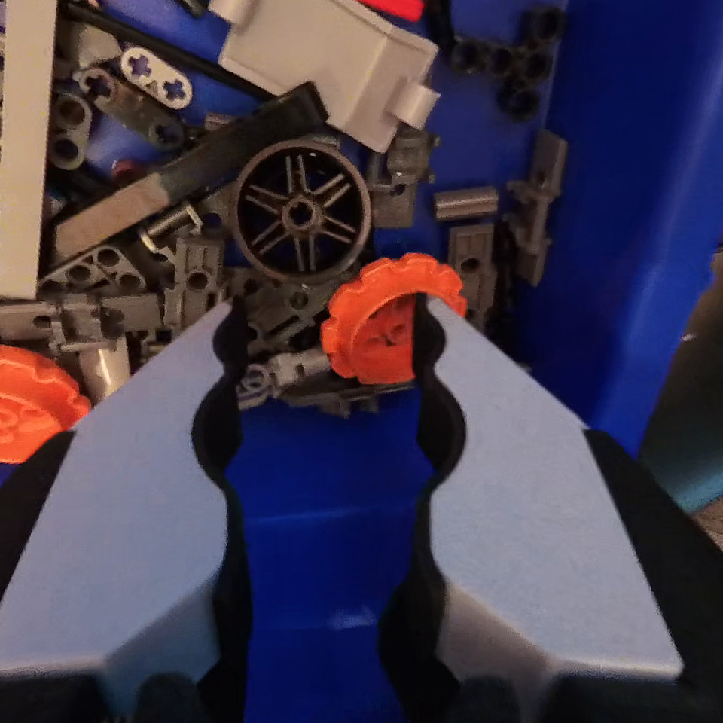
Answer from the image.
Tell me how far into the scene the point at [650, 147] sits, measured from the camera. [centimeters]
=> Roughly 12.1cm from the viewpoint.
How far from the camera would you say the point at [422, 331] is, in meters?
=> I'd say 0.124m.
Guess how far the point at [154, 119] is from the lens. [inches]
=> Looks like 5.1in.
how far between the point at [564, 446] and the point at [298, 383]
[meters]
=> About 0.090m apart.
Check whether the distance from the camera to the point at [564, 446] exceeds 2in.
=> Yes
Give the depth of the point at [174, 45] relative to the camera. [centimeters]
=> It's roughly 12.5cm from the lens.
